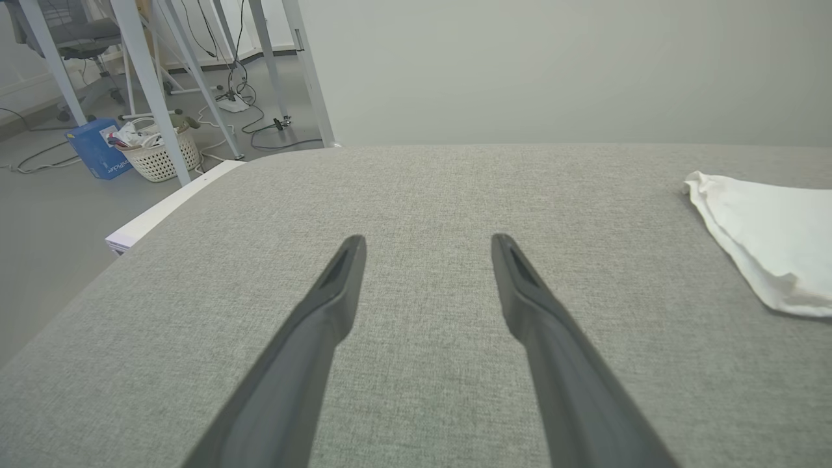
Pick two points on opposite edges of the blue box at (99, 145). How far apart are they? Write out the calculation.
Physical span ≈ 21.0 cm
Edges: (88, 122), (114, 176)
Apparent span = sqrt((114 - 88)^2 + (176 - 122)^2) = 60 px
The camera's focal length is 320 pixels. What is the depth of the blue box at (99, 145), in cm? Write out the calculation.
Depth = focal length * physical span / apparent span = 320 * 21.0 / 60 = 112.0 cm
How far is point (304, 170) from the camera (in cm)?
33.8
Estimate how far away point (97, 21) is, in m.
1.684
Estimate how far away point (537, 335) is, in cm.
7.2
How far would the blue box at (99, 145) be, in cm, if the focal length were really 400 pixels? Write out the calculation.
Depth = focal length * physical span / apparent span = 400 * 21.0 / 60 = 140.0 cm
